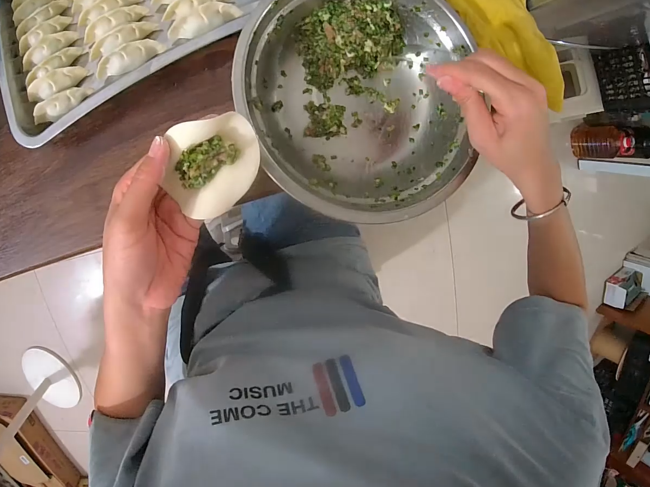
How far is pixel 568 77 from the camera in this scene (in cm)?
111.6

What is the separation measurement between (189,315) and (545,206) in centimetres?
44.2

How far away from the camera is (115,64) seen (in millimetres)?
234

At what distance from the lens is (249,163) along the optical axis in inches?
8.31

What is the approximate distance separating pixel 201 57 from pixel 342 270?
34.7 cm

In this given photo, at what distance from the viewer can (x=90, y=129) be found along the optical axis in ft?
0.864

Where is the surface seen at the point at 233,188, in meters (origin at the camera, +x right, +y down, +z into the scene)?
(-0.060, -0.035, 0.210)

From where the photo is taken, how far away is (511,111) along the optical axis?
0.621ft

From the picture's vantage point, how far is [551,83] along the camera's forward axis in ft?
1.053

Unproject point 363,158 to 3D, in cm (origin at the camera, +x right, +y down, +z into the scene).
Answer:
(3.9, -8.6, 33.1)

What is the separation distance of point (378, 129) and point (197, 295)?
0.331 metres

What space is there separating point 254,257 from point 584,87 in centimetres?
119.8

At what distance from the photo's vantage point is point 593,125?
1.150m

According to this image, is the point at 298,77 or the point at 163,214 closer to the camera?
the point at 163,214

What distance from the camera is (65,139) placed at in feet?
0.847

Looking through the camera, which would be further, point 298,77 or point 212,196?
point 298,77

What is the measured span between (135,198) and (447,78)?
8.93 inches

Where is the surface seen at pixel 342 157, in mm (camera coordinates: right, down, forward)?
(18, -85, 326)

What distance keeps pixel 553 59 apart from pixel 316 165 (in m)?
0.343

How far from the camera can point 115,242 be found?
0.584 ft
